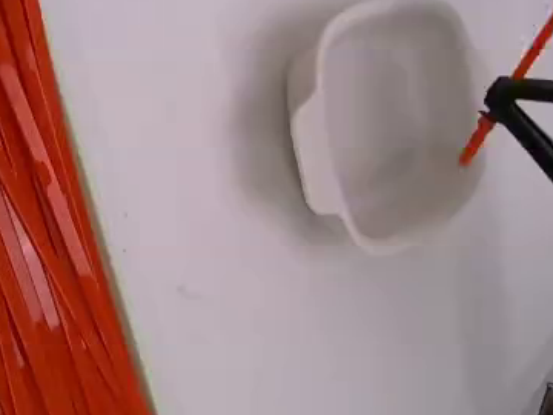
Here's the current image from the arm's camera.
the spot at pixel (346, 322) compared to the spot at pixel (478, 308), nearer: The spot at pixel (346, 322).
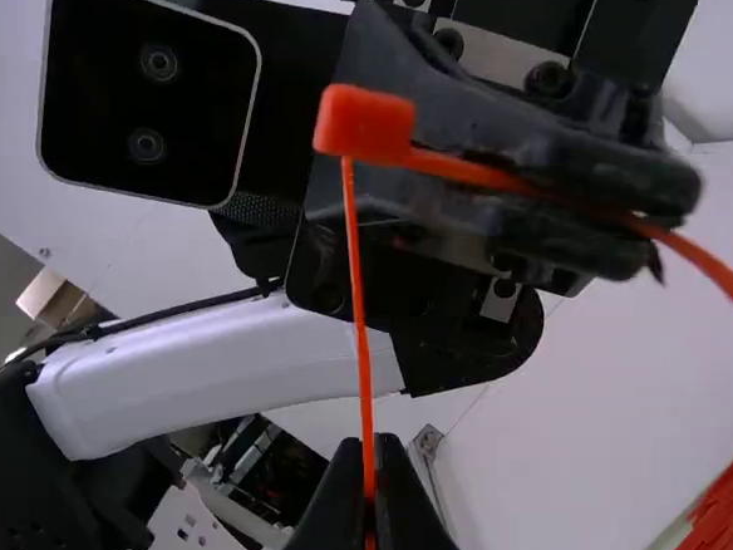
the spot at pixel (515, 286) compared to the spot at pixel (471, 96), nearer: The spot at pixel (471, 96).
